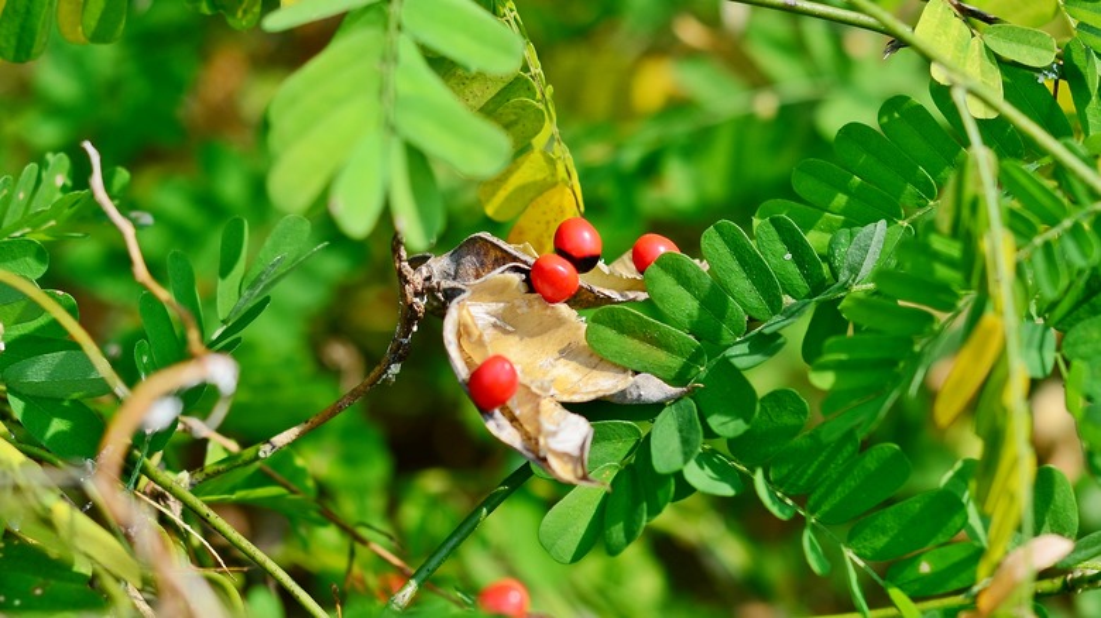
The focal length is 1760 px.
Query: Checking: how far is the brown twig seen at 357,391 from the green stem seen at 459,536?
A) 1.6 inches
B) 2.8 inches
C) 5.1 inches
D) 0.9 inches
Result: D
Query: How far off is the brown twig seen at 357,391 from whoever took this picture?
A) 13.8 inches
B) 8.6 inches
Result: B
Query: How far does the camera sit from the yellow leaf seen at 970,370?
A) 1.6 inches
B) 7.3 inches
C) 3.5 inches
D) 0.8 inches
Result: B
Query: Teleop here, how wide is the cracked open pod so I can set the jaws?
Result: 0.7 inches.
